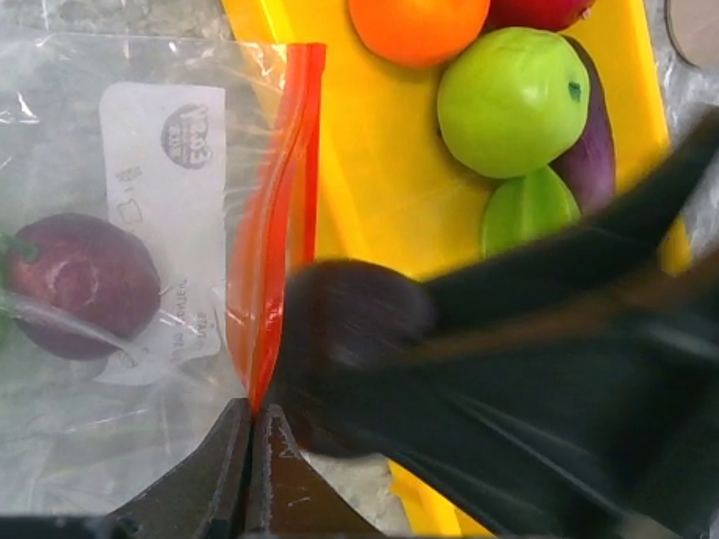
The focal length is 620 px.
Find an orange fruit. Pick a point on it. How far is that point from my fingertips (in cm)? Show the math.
Where the fingertips would meet: pixel (258, 417), depth ≈ 14.9 cm
Orange fruit: pixel (419, 14), depth ≈ 30.5 cm
Ahead = object depth - fingertip depth = 30.5 - 14.9 = 15.6 cm
Right of the fingertips ≈ 7.4 cm
Down from the fingertips ≈ -18.2 cm
Total distance = √(ahead² + right² + down²) = √(15.6² + 7.4² + (-18.2)²) = 25.1 cm
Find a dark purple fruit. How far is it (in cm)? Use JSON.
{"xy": [586, 166], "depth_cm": 38.3}
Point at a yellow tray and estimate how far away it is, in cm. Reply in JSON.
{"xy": [401, 207], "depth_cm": 36.9}
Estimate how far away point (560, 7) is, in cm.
33.3
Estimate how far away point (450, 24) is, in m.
0.311
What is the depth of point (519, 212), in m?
0.367
